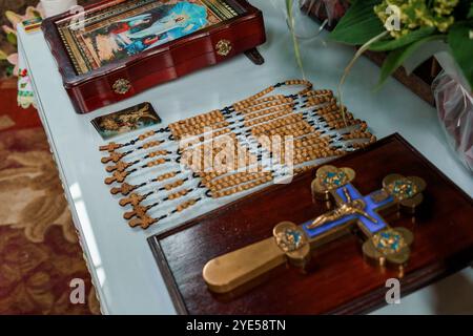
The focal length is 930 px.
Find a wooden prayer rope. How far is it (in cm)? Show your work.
Pixel: (222, 118)
Edge pixels: (100, 149), (329, 90)
Apparent size = √((329 − 100)² + (149 − 90)²) = 236 px
Actual size ≈ 39.0 cm
Distance = focal length × actual size ÷ apparent size = 930 × 39.0 ÷ 236 = 153.7 cm
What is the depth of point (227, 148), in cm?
147.3
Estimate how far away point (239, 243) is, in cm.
127.8
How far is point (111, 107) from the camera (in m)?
1.603
